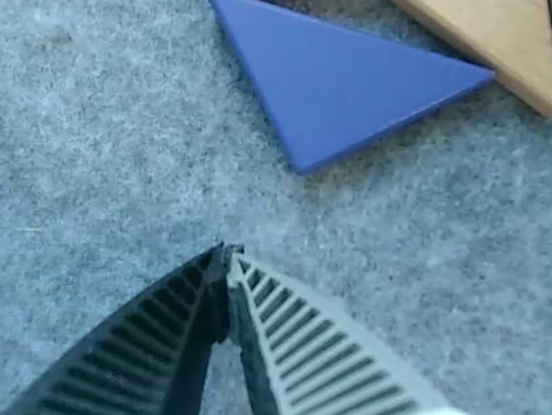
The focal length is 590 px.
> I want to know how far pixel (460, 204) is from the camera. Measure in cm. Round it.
~13 cm.
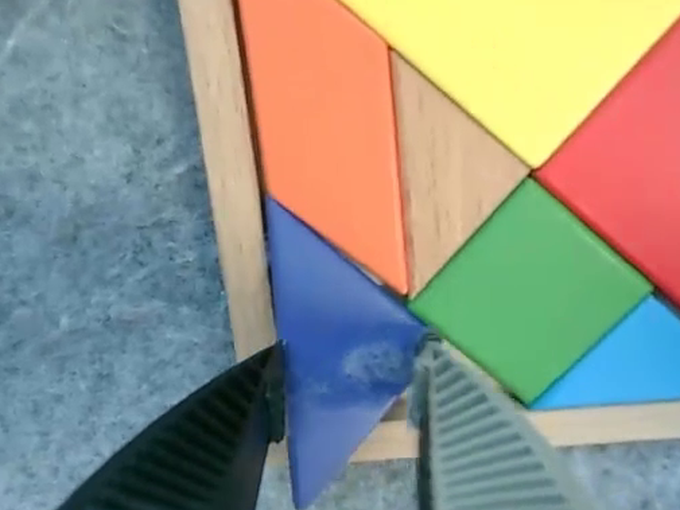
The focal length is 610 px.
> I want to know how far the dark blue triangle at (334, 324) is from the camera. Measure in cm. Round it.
~13 cm.
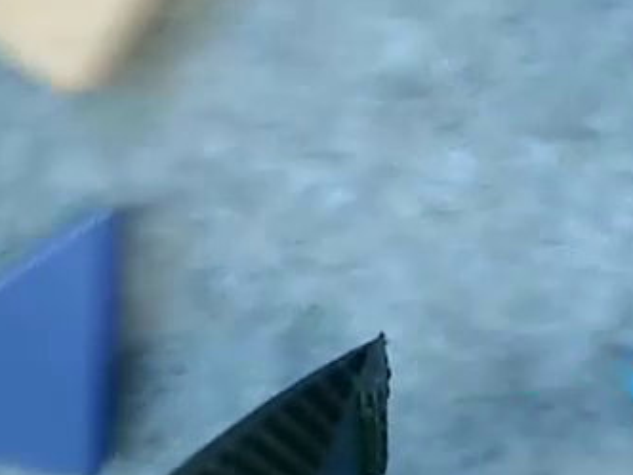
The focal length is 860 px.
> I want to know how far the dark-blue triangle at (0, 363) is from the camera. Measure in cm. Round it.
~13 cm.
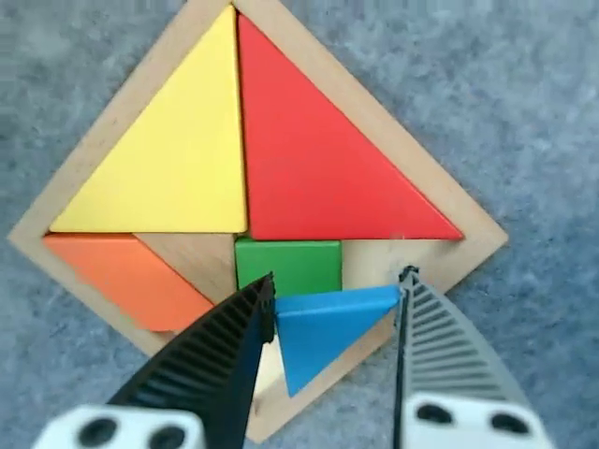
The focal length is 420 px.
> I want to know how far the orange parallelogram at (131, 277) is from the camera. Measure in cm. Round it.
~15 cm.
